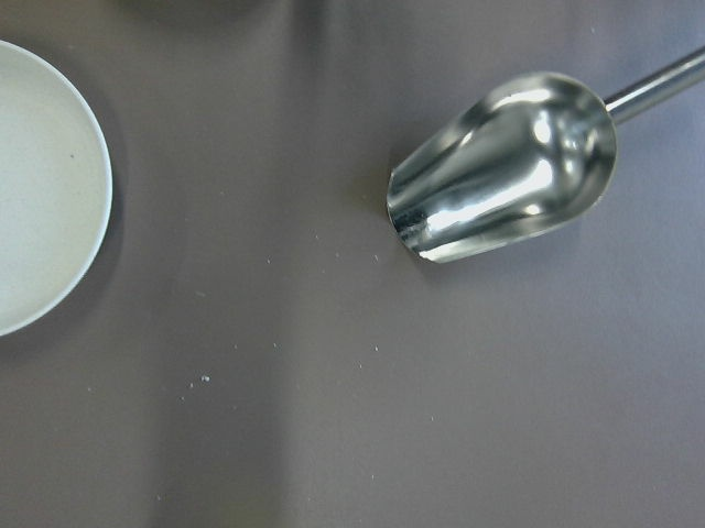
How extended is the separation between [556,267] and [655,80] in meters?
0.13

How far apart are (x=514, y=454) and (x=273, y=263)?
0.706ft

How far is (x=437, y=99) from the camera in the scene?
363 millimetres

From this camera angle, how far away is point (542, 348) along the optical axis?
0.36 meters

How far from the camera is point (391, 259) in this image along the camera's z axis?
1.175 ft

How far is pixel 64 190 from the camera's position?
0.35 m

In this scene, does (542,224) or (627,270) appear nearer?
(542,224)

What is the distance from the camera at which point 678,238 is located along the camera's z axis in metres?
0.36

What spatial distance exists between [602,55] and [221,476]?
402 mm

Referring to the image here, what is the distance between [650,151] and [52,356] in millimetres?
445

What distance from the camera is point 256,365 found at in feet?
1.16

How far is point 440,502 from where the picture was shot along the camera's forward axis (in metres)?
0.35

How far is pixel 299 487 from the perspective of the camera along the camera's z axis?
35.1 centimetres

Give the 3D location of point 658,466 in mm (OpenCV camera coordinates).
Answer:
(215, 145, 359)

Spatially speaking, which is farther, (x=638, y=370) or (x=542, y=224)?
(x=638, y=370)

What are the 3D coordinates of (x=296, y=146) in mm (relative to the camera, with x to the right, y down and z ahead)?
(-40, -81, 358)

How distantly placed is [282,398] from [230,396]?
3.6 cm

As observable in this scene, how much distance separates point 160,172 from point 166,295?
3.39 inches

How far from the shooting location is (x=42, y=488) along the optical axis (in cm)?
34.6

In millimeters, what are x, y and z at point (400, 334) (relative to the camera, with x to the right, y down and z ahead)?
(33, 51, 356)
